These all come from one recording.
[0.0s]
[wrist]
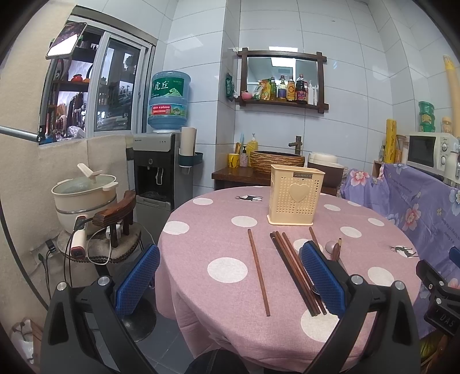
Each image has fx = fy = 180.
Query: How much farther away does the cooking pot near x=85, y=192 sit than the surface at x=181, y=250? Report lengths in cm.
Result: About 8.4 cm further away.
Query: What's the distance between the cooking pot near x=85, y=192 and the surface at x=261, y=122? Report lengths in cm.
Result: They're about 135.2 cm apart.
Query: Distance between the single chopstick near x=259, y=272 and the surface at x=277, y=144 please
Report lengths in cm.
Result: About 129.1 cm.
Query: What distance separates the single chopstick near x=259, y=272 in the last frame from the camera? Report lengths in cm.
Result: About 28.8 cm from the camera.
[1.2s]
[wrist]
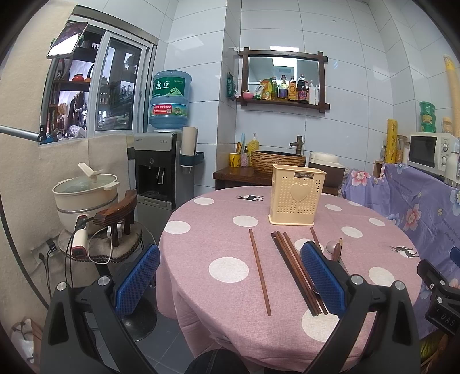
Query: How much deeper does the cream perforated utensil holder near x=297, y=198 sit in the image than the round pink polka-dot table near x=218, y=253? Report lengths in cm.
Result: Roughly 10.6 cm farther from the camera.
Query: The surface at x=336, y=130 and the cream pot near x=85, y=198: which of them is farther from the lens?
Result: The surface at x=336, y=130.
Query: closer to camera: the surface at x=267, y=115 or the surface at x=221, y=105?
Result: The surface at x=221, y=105 is closer.
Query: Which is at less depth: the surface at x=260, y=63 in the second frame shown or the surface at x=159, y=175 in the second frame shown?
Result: The surface at x=159, y=175 in the second frame shown is nearer the lens.
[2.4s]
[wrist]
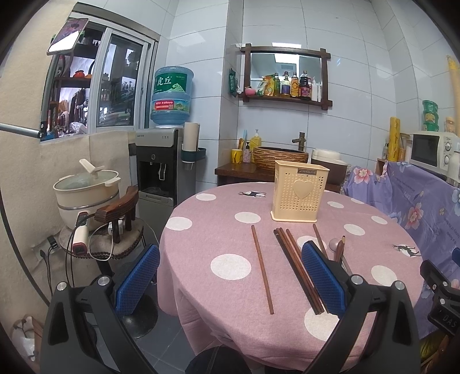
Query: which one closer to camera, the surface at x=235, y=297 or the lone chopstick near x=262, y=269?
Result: Going with the surface at x=235, y=297.
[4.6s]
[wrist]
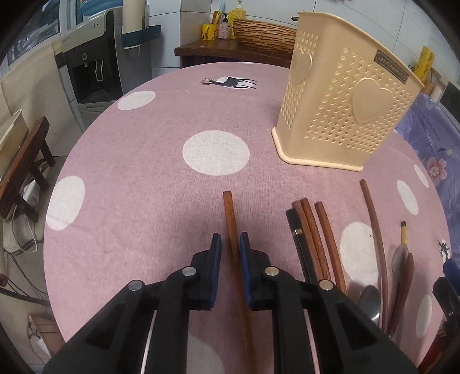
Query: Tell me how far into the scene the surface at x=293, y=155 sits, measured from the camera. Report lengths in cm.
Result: Approximately 17.9 cm.
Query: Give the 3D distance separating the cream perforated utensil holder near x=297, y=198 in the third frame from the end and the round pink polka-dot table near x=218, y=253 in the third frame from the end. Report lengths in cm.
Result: Straight line: 25.2 cm.
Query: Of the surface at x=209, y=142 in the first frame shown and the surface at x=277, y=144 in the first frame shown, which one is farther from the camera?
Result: I think the surface at x=277, y=144 in the first frame shown.
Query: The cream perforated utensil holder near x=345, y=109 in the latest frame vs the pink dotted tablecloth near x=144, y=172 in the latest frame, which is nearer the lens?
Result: The closer one is the cream perforated utensil holder.
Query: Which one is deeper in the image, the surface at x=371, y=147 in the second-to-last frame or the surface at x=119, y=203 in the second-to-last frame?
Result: My answer is the surface at x=371, y=147 in the second-to-last frame.
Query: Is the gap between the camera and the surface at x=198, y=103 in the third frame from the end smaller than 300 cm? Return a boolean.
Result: true
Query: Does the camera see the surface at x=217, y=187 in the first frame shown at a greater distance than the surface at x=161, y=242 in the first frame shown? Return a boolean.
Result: true
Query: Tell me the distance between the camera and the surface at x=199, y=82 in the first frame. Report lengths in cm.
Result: Looks like 104.8 cm.
